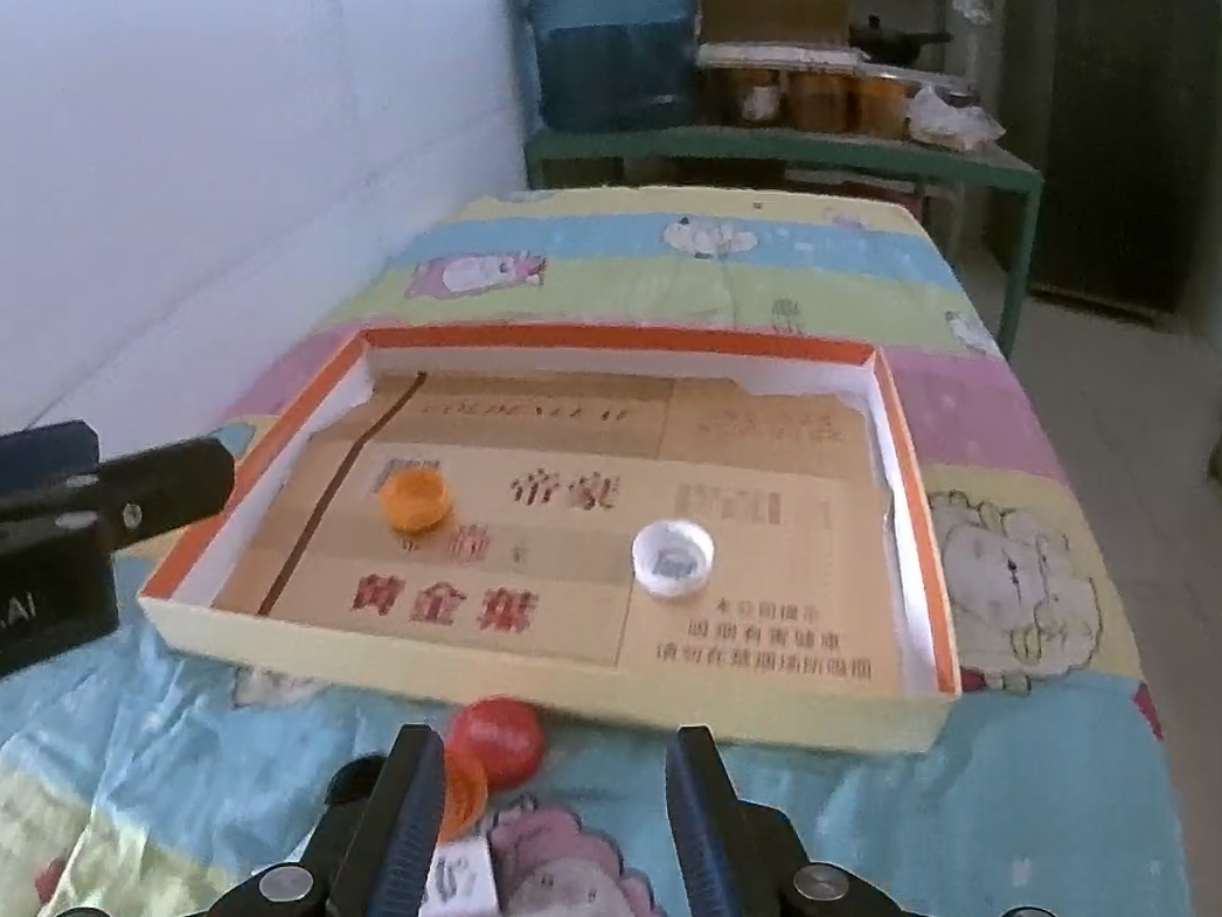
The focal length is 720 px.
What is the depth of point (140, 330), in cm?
35.7
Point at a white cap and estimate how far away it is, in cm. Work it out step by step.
Position in the image: (674, 556)
Edge pixels: (631, 558), (713, 558)
Size in pixels = 713 − 631 = 82 px
Real size ≈ 3.1 cm
Depth = focal length × real size / size in pixels = 720 × 3.1 / 82 = 27.2 cm
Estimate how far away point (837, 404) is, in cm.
35.4
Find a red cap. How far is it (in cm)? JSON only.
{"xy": [500, 737], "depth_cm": 22.0}
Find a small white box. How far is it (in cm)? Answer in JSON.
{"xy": [463, 880], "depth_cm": 18.9}
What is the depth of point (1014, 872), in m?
0.175
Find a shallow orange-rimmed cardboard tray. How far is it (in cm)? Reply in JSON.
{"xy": [691, 699], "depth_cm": 21.2}
